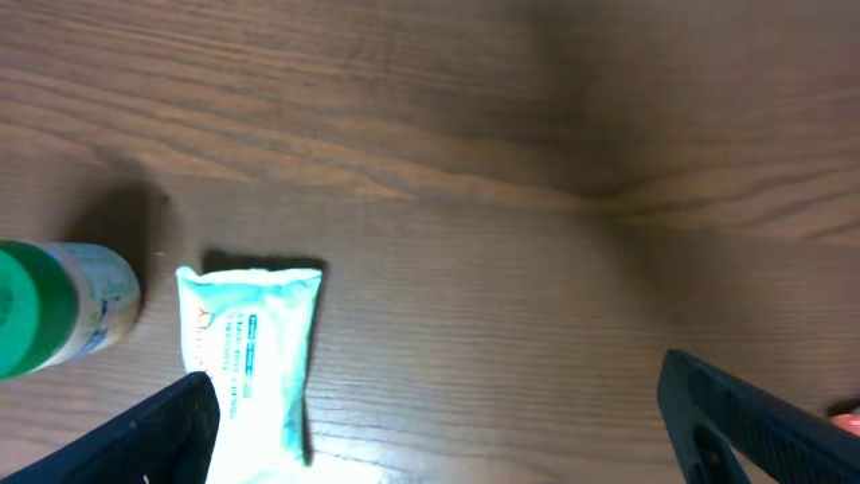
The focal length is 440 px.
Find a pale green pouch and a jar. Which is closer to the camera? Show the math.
Pale green pouch: at (246, 308), depth ≈ 25.6 cm
Jar: at (70, 288), depth ≈ 21.1 cm
Comparison: 21.1 < 25.6
Answer: jar
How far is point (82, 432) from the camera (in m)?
0.267
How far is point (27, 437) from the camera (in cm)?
26.5
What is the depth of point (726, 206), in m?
0.314
